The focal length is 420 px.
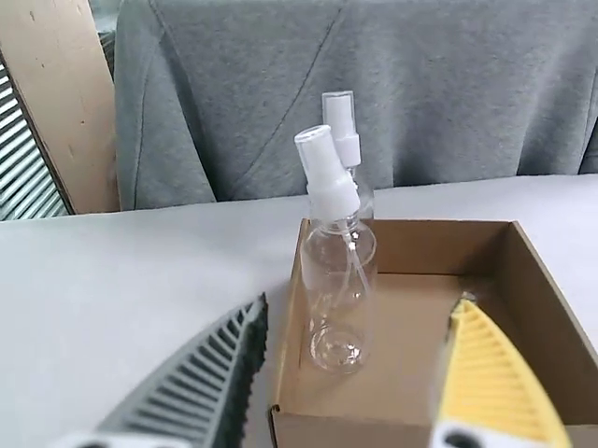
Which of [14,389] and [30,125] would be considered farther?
[30,125]

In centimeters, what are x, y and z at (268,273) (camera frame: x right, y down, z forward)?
(-2.5, 3.8, 33.3)

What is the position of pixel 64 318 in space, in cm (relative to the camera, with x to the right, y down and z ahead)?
(-16.6, 6.6, 29.8)

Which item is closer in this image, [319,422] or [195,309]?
[319,422]

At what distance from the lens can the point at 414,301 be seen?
0.302 m

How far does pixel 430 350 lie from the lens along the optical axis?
0.267 metres

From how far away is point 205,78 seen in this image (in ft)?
1.201

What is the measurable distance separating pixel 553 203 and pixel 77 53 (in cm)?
97.2

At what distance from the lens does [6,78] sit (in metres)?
0.699

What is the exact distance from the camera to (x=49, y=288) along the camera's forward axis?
323 millimetres

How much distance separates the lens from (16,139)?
0.731 m

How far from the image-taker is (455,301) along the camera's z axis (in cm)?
30.0

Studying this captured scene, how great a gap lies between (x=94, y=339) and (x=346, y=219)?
0.191m

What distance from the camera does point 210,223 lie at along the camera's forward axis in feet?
1.285

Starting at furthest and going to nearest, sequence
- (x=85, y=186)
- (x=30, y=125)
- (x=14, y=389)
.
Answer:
1. (x=85, y=186)
2. (x=30, y=125)
3. (x=14, y=389)

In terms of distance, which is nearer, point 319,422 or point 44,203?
point 319,422

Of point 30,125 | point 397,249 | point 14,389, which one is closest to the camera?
point 14,389

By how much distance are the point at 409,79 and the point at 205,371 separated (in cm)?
32.8

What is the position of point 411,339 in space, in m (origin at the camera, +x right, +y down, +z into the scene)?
(0.072, 0.074, 0.274)

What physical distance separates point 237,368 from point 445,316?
0.737 ft

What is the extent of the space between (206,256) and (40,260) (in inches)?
5.43

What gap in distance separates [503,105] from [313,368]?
290 millimetres

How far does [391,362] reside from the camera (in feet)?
0.852
